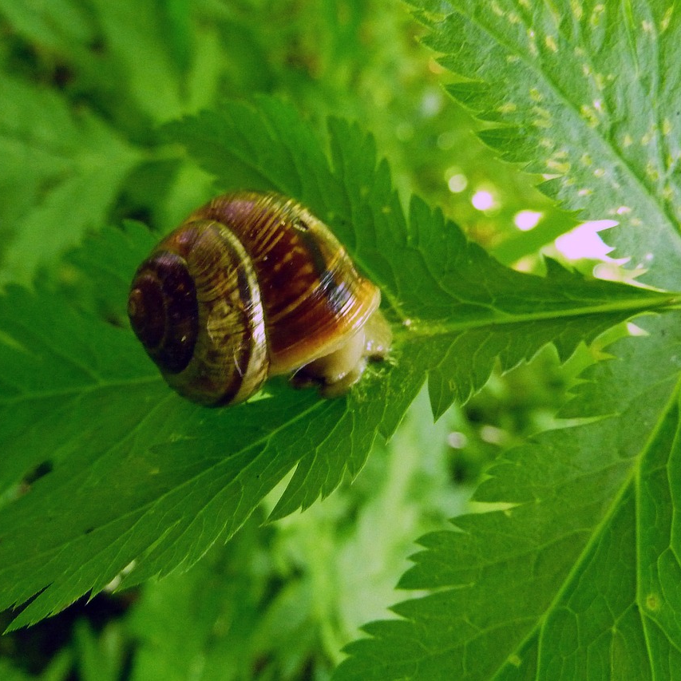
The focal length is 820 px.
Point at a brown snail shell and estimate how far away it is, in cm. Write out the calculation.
Location: (253, 302)
Edge pixels: (131, 290), (382, 318)
Apparent span = √((382 - 131)² + (318 - 290)²) = 253 px
Actual span ≈ 2.0 cm
Depth = focal length · actual span / apparent span = 820 · 2.0 / 253 = 6.5 cm
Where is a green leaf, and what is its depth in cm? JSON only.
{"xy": [170, 444], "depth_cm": 6.2}
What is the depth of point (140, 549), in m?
0.058
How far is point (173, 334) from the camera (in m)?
0.064
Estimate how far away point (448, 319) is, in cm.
6.6
